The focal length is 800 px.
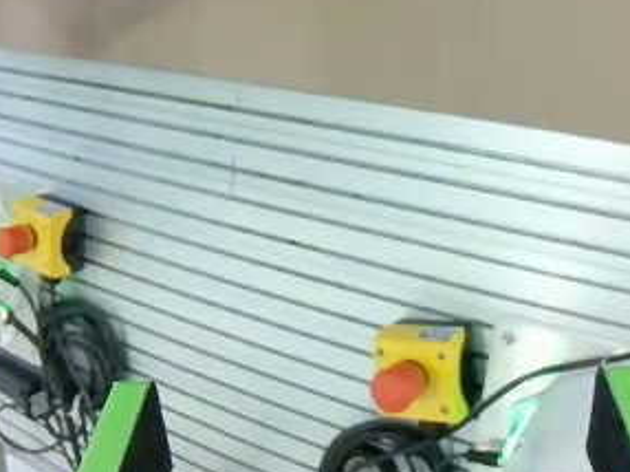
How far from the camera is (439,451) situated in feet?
2.396

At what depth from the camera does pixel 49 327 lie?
3.191ft

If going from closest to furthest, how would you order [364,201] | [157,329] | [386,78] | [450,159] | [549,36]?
[549,36] < [386,78] < [450,159] < [364,201] < [157,329]

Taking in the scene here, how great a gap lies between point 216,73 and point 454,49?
7.86 inches

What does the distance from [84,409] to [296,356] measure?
32.6 cm

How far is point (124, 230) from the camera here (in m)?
0.903

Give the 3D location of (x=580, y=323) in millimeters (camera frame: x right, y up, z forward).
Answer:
(221, -76, 645)

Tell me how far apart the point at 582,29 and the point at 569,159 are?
17.6 cm

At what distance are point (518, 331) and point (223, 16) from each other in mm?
361

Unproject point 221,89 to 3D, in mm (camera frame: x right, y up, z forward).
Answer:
(-94, 144, 785)

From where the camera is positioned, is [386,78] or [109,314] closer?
[386,78]

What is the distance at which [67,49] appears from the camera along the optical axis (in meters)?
0.700

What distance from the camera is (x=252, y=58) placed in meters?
0.595

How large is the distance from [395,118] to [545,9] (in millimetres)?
236

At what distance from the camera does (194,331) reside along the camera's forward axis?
880 millimetres

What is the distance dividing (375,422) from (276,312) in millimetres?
150

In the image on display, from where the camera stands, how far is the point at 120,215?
900 millimetres

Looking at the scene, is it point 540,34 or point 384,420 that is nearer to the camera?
point 540,34

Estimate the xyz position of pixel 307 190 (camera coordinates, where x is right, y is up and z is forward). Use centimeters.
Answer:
(-0.7, 4.2, 75.9)

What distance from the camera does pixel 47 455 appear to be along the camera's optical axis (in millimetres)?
1083

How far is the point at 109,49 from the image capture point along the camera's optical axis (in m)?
0.672

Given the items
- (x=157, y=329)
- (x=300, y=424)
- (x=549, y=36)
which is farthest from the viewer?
(x=157, y=329)

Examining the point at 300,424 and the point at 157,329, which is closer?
the point at 300,424
